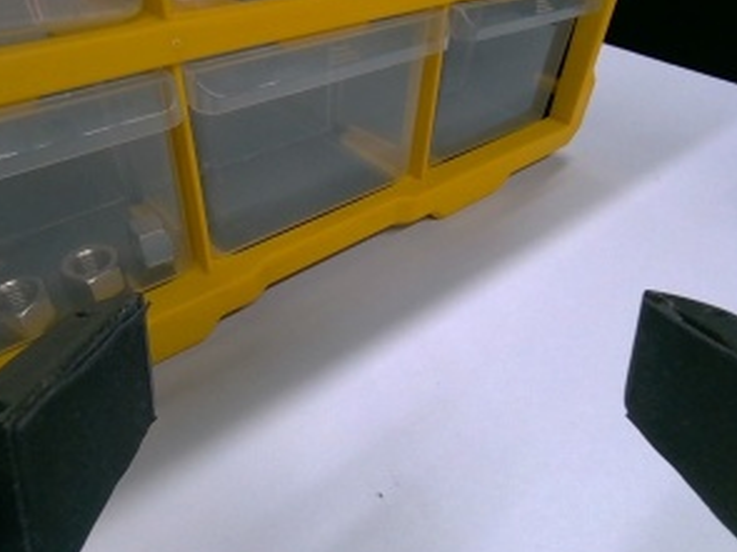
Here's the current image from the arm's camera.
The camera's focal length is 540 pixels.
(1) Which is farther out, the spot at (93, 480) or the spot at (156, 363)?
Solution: the spot at (156, 363)
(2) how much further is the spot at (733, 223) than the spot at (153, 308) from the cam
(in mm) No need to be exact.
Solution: The spot at (733, 223) is farther by 115 millimeters.
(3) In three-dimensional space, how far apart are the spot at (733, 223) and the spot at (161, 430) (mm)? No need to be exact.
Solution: Roughly 312 millimeters in a straight line.
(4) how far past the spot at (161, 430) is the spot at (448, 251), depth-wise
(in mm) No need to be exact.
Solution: Roughly 89 millimeters farther from the camera.
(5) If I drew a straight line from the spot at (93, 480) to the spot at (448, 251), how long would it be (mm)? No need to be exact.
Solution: Looks like 222 millimeters.
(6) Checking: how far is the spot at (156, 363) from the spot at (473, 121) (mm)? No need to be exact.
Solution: It comes to 202 millimeters.
